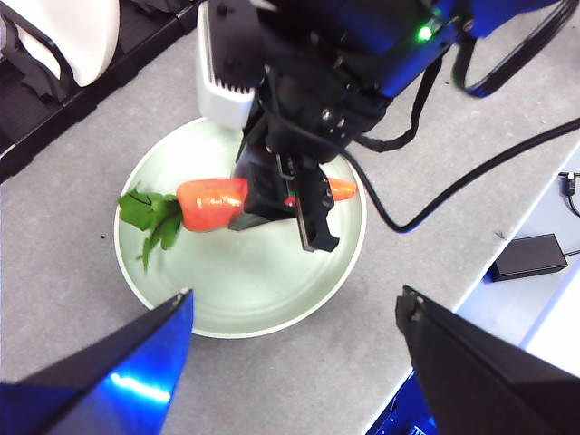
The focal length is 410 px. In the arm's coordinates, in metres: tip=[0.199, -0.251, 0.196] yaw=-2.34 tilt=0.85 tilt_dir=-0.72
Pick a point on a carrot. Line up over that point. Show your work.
Carrot: at (210, 202)
Going straight down, the gripper lands at: (314, 377)
Gap right in the image ≈ -0.070 m
Gap up in the image ≈ 0.111 m
Image right, in the arm's axes = (cos(yaw), sin(yaw)) = (cos(-2.34), sin(-2.34)) = (-0.696, -0.718)
Image up, in the arm's axes = (-sin(yaw), cos(yaw)) = (0.718, -0.696)
Move = gap right × image right + gap up × image up = -0.070 × (-0.696, -0.718) + 0.111 × (0.718, -0.696) = (0.128, -0.027) m
New position = tip + move = (0.199, -0.251) + (0.128, -0.027) = (0.327, -0.278) m
Length of the move = √(0.128² + (-0.027)²) = 0.131 m
Lined up before the move (within 0.02 m)? 0.131 ≥ 0.02, so no
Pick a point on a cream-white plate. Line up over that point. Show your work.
Cream-white plate: at (82, 37)
Going straight down, the gripper lands at: (314, 377)
Gap right in the image ≈ -0.203 m
Gap up in the image ≈ 0.287 m
Image right, in the arm's axes = (cos(yaw), sin(yaw)) = (cos(-2.34), sin(-2.34)) = (-0.696, -0.718)
Image up, in the arm's axes = (-sin(yaw), cos(yaw)) = (0.718, -0.696)
Move = gap right × image right + gap up × image up = -0.203 × (-0.696, -0.718) + 0.287 × (0.718, -0.696) = (0.347, -0.054) m
New position = tip + move = (0.199, -0.251) + (0.347, -0.054) = (0.546, -0.305) m
Length of the move = √(0.347² + (-0.054)²) = 0.351 m
Lined up before the move (within 0.02 m)? 0.351 ≥ 0.02, so no
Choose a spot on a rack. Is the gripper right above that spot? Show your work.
Rack: at (54, 101)
Going straight down, the gripper lands at: (314, 377)
Gap right in the image ≈ -0.243 m
Gap up in the image ≈ 0.249 m
Image right, in the arm's axes = (cos(yaw), sin(yaw)) = (cos(-2.34), sin(-2.34)) = (-0.696, -0.718)
Image up, in the arm's axes = (-sin(yaw), cos(yaw)) = (0.718, -0.696)
Move = gap right × image right + gap up × image up = -0.243 × (-0.696, -0.718) + 0.249 × (0.718, -0.696) = (0.348, 0.001) m
New position = tip + move = (0.199, -0.251) + (0.348, 0.001) = (0.547, -0.250) m
Length of the move = √(0.348² + 0.001²) = 0.348 m
Lined up (within 0.02 m)? 0.348 ≥ 0.02, so no
